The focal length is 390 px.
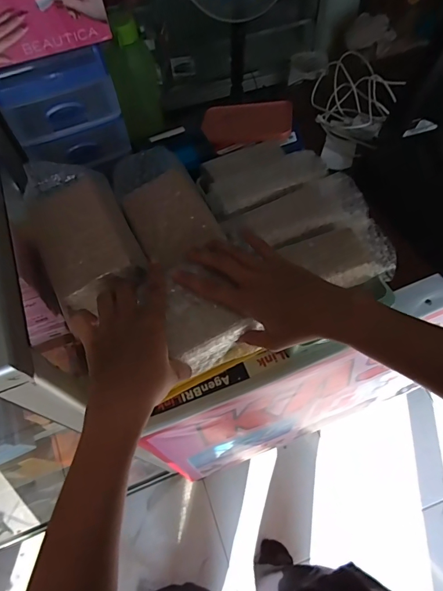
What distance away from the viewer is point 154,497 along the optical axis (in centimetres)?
115.0

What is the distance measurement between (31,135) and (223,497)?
3.518 feet

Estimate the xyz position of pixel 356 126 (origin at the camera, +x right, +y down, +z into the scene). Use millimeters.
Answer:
(235, -293, 692)

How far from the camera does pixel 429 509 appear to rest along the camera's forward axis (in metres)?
1.10

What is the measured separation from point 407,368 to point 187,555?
1.02 meters

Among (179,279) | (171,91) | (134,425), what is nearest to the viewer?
(134,425)

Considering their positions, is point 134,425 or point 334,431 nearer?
point 134,425

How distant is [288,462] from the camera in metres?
1.20

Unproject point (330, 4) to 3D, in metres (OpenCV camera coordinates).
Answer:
(0.465, -1.240, 1.706)

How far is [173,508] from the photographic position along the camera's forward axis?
1.13m

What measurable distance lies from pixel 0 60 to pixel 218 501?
3.775 ft

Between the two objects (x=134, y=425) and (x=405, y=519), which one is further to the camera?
(x=405, y=519)

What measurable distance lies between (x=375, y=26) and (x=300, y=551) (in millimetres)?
2145

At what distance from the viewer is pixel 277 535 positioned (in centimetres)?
110.1

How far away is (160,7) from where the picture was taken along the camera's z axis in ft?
5.11

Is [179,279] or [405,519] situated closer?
[179,279]

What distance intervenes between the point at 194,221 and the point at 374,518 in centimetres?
109.7

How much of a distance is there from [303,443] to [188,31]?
1.67 metres

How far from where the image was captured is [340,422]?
1.23 metres

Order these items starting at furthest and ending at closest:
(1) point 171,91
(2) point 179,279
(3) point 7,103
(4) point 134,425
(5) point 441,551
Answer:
(1) point 171,91, (5) point 441,551, (3) point 7,103, (2) point 179,279, (4) point 134,425

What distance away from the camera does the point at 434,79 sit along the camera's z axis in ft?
1.46

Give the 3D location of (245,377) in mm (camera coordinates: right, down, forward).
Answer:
(31, 108, 513)

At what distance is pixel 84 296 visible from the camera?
0.39m
